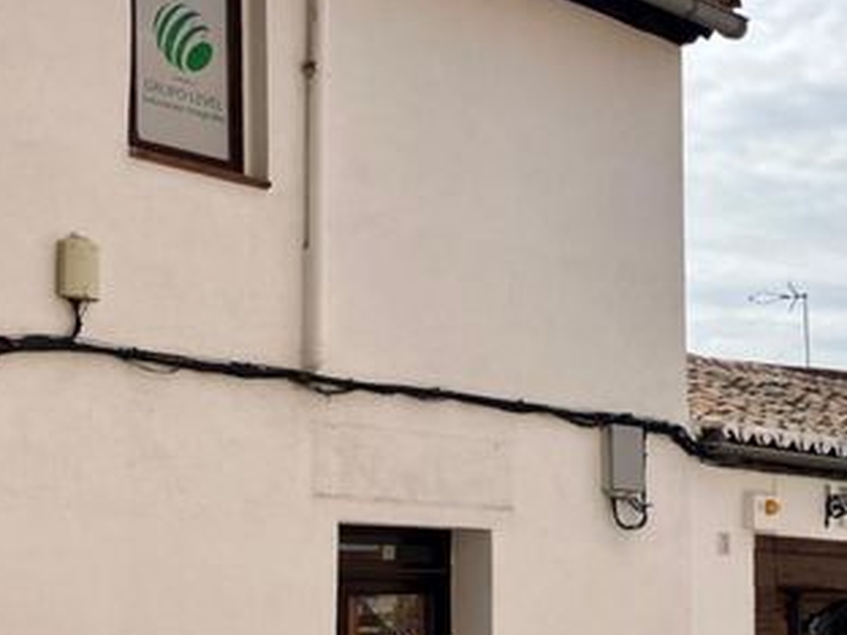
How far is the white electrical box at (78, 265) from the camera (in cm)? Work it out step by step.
Opposite edges: (79, 233), (79, 305)
Actual span ~ 34.4 cm
Apparent span = 305 - 233 = 72 px
Focal length ~ 2040 px
Depth = focal length * actual span / apparent span = 2040 * 34.4 / 72 = 974.7 cm
